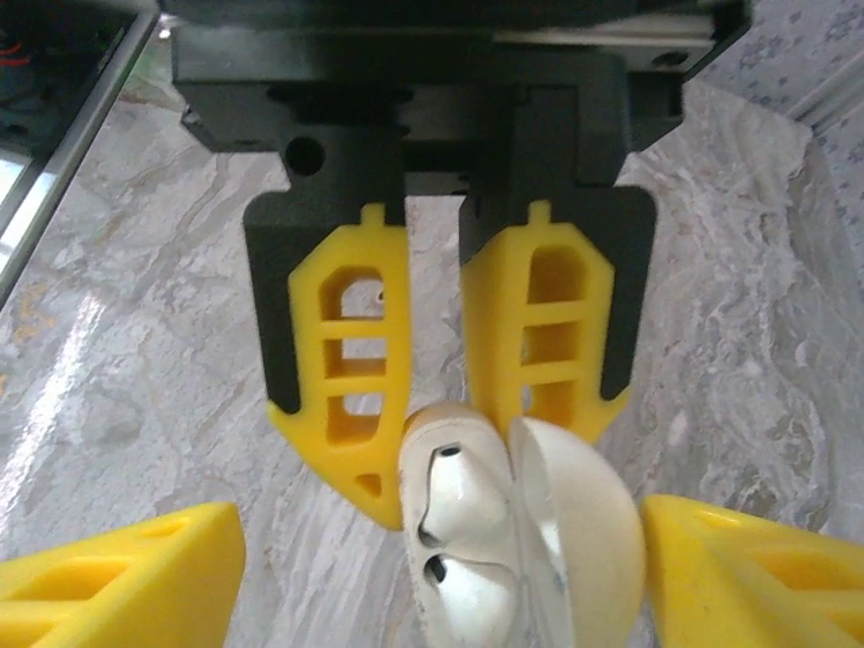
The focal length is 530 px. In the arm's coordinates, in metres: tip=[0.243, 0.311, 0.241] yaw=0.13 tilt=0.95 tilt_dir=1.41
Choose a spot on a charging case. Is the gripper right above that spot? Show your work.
Charging case: at (527, 546)
Spot straight below the gripper: (440, 523)
Gap right in the picture ≈ 0.011 m
Gap up in the picture ≈ -0.004 m
Picture right, in the arm's axes = (cos(yaw), sin(yaw)) = (cos(0.13), sin(0.13)) = (0.992, 0.130)
Picture up, in the arm's axes = (-sin(yaw), cos(yaw)) = (-0.130, 0.992)
Move = gap right × picture right + gap up × picture up = 0.011 × (0.992, 0.130) + (-0.004) × (-0.130, 0.992) = (0.011, -0.003) m
Target = tip + move = (0.243, 0.311) + (0.011, -0.003) = (0.254, 0.308) m
Distance to move = √(0.011² + (-0.003)²) = 0.011 m
Lined up (within 0.02 m)? 0.011 < 0.02, so yes
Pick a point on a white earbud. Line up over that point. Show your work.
White earbud: at (478, 593)
Spot straight below the gripper: (440, 523)
Gap right in the picture ≈ 0.005 m
Gap up in the picture ≈ -0.011 m
Picture right, in the arm's axes = (cos(yaw), sin(yaw)) = (cos(0.13), sin(0.13)) = (0.992, 0.130)
Picture up, in the arm's axes = (-sin(yaw), cos(yaw)) = (-0.130, 0.992)
Move = gap right × picture right + gap up × picture up = 0.005 × (0.992, 0.130) + (-0.011) × (-0.130, 0.992) = (0.006, -0.010) m
Target = tip + move = (0.243, 0.311) + (0.006, -0.010) = (0.249, 0.301) m
Distance to move = √(0.006² + (-0.010)²) = 0.012 m
Lined up already (within 0.02 m)? 0.012 < 0.02, so yes
